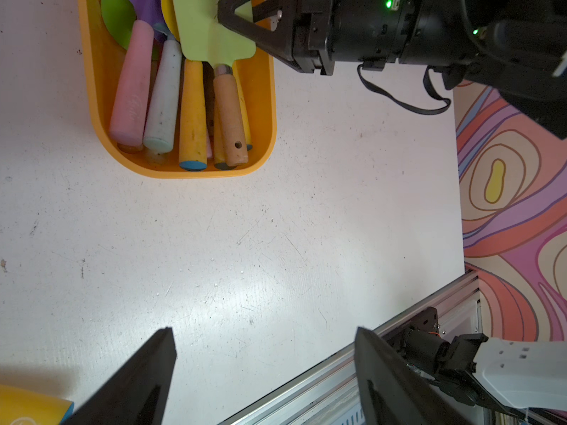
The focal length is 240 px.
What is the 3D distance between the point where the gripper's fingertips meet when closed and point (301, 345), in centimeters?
29.9

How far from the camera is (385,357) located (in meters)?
0.079

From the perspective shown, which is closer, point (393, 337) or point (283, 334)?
point (283, 334)

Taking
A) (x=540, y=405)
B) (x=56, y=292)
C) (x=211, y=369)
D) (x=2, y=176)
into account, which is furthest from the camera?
(x=540, y=405)

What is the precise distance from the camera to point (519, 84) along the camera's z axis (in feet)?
0.529

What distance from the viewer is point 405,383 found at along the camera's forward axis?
0.230 feet

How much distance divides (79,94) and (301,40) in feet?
0.691

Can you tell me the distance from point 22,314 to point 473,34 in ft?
1.340

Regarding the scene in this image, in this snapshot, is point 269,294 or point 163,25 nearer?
point 163,25

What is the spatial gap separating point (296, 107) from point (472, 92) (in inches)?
19.94

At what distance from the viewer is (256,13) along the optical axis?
204 millimetres

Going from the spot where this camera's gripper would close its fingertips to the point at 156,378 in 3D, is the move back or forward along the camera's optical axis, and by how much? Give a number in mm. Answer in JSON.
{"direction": "back", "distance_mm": 18}

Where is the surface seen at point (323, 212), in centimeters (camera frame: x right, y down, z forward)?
(6.0, 0.0, 37.6)

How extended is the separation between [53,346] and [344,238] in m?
0.377

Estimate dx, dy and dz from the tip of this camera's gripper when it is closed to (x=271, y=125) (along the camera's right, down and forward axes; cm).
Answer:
(-0.5, -13.4, 15.3)

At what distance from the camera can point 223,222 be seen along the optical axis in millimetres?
290

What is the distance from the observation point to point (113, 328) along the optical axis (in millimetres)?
230

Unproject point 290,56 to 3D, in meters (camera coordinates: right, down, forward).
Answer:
(0.005, -0.121, 0.196)

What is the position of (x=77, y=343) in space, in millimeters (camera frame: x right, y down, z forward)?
(-199, 118, 214)

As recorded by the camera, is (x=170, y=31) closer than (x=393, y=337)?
Yes

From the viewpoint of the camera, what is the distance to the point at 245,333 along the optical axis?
0.310 m

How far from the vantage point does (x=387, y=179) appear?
1.492ft

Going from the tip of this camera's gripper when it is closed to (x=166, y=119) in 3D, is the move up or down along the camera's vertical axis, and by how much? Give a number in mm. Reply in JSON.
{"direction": "up", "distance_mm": 126}

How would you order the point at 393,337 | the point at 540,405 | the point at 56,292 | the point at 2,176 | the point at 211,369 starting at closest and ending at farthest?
the point at 2,176, the point at 56,292, the point at 211,369, the point at 540,405, the point at 393,337

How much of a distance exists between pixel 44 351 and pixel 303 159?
0.349m

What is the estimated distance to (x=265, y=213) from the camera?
322mm

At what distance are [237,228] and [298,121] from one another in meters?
0.170
